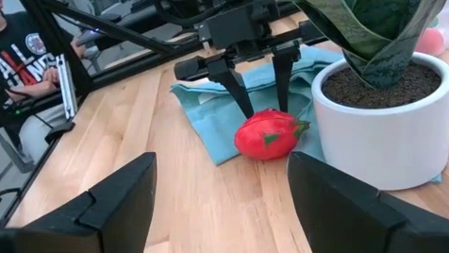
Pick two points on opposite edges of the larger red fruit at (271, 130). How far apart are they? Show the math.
Actual size ≈ 5.4 cm
Endpoints: (251, 156), (285, 113)
Size in the image = sqrt((285 - 251)^2 + (156 - 113)^2) = 55 px
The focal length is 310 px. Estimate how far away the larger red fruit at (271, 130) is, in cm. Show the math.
Depth = focal length * actual size / size in the image = 310 * 5.4 / 55 = 30.4 cm
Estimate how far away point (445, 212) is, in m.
0.211
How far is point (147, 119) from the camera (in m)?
0.513
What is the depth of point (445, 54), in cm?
35.0
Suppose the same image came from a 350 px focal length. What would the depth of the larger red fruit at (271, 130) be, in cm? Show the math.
Depth = focal length * actual size / size in the image = 350 * 5.4 / 55 = 34.4 cm
